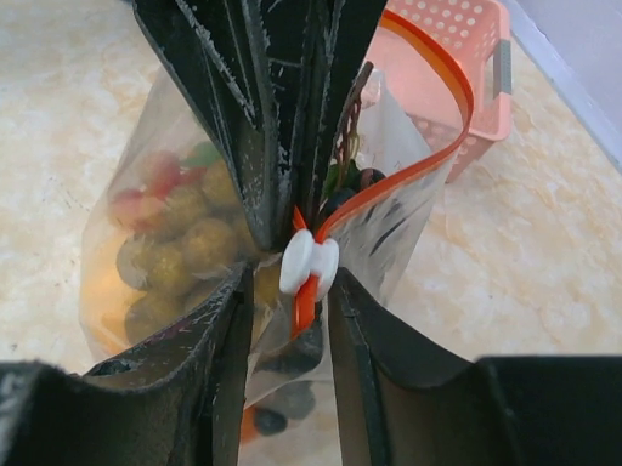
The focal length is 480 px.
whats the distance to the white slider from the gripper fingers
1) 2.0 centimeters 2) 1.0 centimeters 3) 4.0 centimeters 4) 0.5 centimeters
3)
